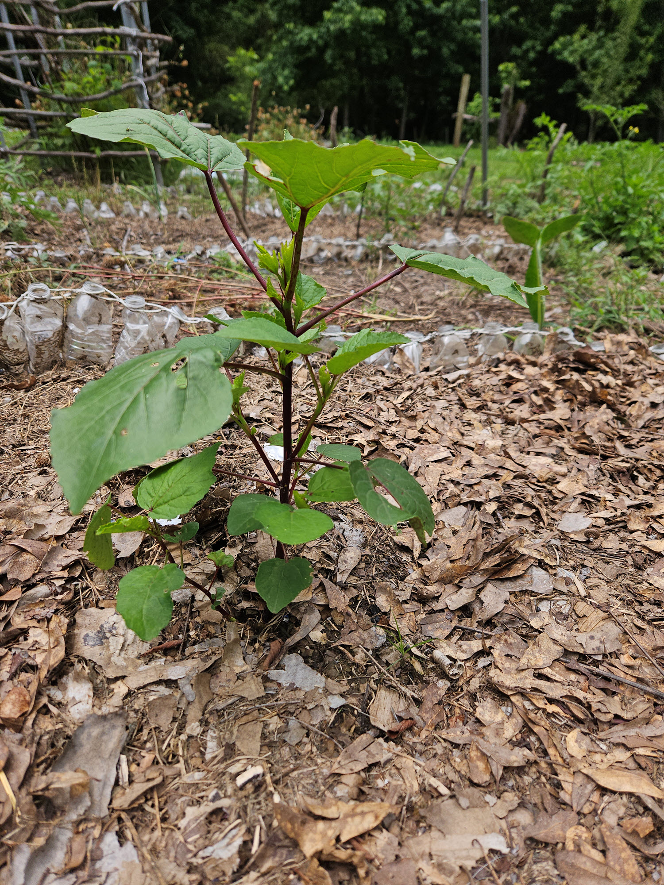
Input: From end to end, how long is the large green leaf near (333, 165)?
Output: ~0.189 m
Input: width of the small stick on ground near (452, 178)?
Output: ~0.023 m
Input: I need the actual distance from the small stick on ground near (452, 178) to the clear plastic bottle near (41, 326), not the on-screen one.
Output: ~1.793 m
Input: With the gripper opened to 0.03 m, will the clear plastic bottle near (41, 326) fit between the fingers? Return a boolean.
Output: false
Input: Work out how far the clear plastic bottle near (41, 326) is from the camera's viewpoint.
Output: ~1.063 m
